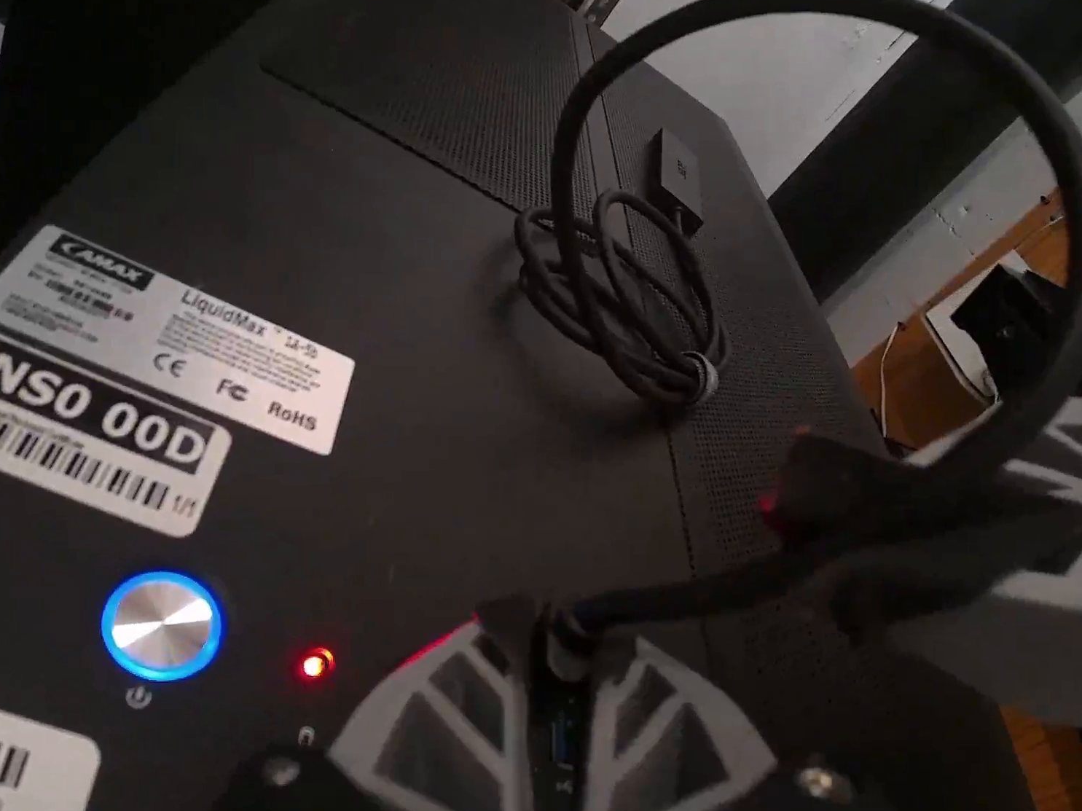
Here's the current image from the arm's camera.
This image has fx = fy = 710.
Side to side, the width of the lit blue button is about 0.018 m.
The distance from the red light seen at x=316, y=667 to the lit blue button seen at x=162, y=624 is 0.025 m.
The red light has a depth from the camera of 0.113 m.
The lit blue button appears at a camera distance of 0.102 m.
